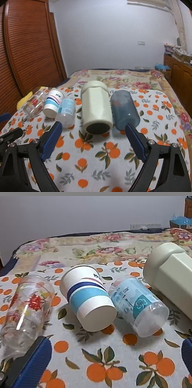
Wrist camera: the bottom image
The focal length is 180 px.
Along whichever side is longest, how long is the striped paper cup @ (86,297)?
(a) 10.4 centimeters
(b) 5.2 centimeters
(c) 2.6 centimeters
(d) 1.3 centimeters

a

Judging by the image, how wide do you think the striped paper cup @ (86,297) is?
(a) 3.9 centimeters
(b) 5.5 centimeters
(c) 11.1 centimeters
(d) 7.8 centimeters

b

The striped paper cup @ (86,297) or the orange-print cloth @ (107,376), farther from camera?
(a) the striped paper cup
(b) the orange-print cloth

a

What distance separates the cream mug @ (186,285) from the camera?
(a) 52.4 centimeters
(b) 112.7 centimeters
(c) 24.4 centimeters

c

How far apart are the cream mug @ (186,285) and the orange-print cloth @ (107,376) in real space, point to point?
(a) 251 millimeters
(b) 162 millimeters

b

